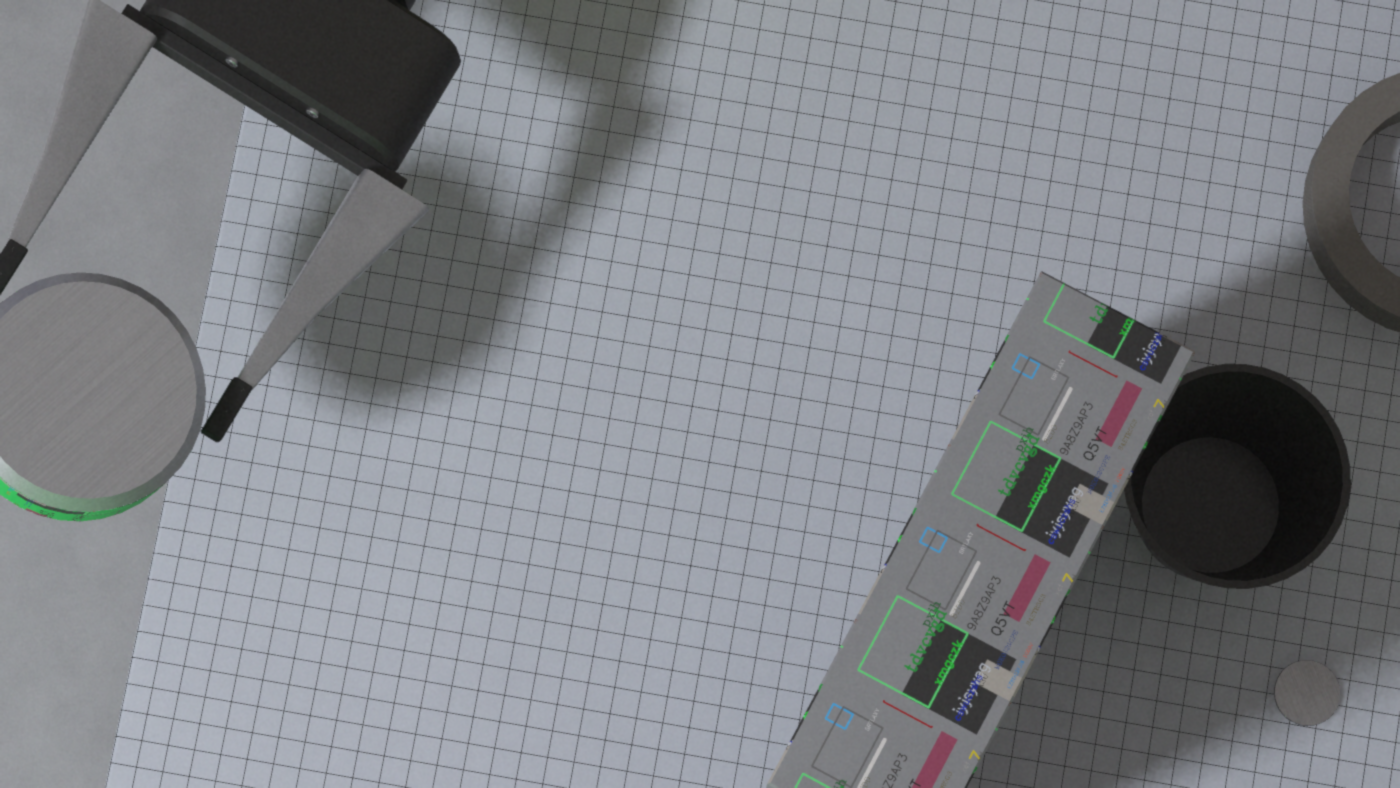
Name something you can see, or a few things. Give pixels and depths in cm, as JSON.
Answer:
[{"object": "cup", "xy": [1240, 478], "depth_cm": 143.9}]

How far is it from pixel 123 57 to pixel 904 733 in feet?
1.29

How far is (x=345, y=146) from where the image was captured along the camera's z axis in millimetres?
1341

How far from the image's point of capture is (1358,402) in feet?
4.75

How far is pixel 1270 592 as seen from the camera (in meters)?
1.44

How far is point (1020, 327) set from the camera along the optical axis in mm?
1167

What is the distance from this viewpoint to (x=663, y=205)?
4.799 ft

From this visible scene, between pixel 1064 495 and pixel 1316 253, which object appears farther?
pixel 1316 253

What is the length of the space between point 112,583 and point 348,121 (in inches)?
38.72

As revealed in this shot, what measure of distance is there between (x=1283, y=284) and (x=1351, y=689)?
6.38 inches

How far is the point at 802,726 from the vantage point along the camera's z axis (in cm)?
114.4

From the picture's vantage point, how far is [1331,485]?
1377mm

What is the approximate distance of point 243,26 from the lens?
4.340 feet

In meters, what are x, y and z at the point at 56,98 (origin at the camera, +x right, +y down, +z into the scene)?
(-0.405, -0.186, 2.315)

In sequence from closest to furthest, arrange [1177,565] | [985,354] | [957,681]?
[957,681] < [1177,565] < [985,354]

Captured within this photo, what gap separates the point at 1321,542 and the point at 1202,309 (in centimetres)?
13.2

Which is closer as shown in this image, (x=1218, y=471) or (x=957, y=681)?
(x=957, y=681)

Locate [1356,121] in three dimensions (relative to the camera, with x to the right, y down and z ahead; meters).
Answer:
(0.257, -0.107, 1.444)
